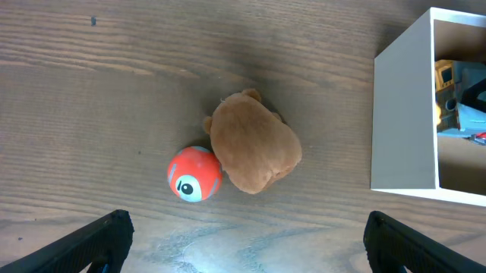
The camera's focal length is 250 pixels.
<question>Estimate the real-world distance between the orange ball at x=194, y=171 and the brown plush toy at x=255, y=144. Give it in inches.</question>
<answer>2.7</answer>
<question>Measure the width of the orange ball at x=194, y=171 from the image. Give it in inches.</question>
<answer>2.2</answer>
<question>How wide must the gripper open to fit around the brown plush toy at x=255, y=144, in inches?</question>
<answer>2.8</answer>
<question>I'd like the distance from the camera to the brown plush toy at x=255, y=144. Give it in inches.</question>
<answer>8.9</answer>
